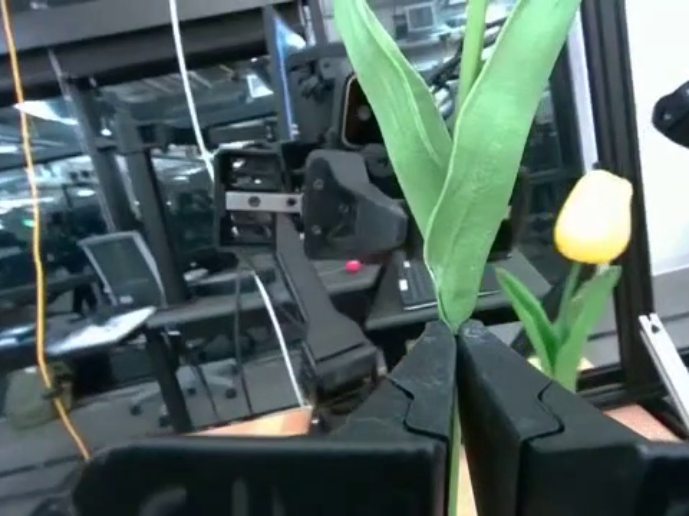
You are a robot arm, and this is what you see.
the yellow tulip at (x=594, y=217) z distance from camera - 23.0 cm.
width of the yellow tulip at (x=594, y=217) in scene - 3.5 cm.
